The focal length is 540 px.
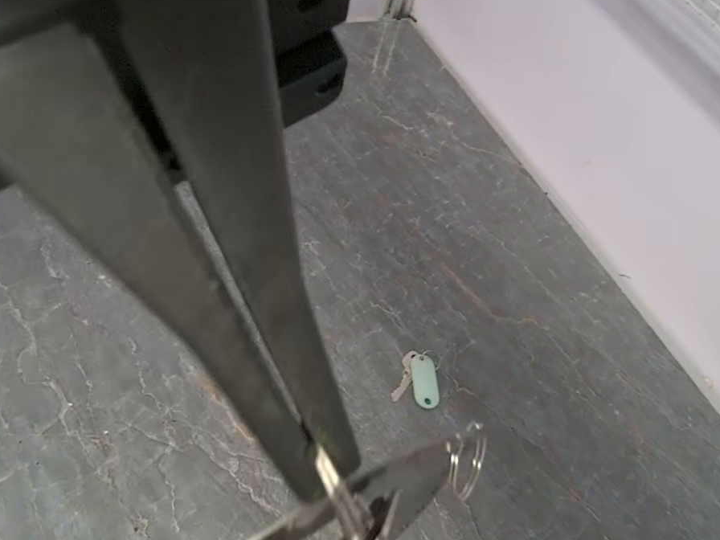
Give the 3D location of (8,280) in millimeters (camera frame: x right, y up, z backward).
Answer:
(-287, -9, -433)

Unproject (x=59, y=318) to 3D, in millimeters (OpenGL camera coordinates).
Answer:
(-242, -37, -425)

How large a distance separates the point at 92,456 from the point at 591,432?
419mm

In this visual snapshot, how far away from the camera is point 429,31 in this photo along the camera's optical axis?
834 mm

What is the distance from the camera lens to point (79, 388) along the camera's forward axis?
1.295 ft

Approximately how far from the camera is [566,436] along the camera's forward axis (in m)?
0.480

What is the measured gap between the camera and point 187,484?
14.68 inches

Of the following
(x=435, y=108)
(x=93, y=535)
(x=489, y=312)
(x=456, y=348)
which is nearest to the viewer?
(x=93, y=535)

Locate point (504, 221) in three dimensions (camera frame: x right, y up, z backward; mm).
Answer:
(164, 49, -631)

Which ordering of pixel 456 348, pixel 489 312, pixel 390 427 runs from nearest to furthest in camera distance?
pixel 390 427 → pixel 456 348 → pixel 489 312

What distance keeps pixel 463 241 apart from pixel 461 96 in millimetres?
249

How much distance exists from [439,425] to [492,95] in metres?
0.466

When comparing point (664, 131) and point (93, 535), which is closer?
point (93, 535)

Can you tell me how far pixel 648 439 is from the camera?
0.500 meters

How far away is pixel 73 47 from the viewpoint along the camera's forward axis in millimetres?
62

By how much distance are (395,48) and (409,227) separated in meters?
0.316

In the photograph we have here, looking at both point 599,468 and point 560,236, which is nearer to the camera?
point 599,468

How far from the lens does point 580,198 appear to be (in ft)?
2.188

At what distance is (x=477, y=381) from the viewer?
49.1 cm

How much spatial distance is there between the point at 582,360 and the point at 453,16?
49.2cm

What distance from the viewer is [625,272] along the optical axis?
62.8 centimetres

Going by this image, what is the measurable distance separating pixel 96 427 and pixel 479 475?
0.986 ft
